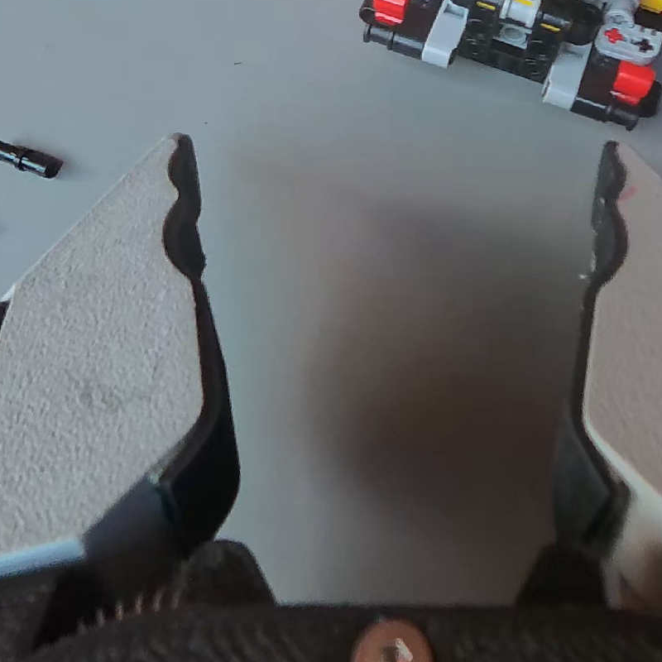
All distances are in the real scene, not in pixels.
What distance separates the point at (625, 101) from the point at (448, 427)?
3.6 inches
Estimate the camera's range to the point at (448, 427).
6.3 inches
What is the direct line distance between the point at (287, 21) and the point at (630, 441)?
6.2 inches
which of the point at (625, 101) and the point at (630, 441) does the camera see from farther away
the point at (625, 101)
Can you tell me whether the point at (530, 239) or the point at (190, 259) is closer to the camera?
the point at (190, 259)
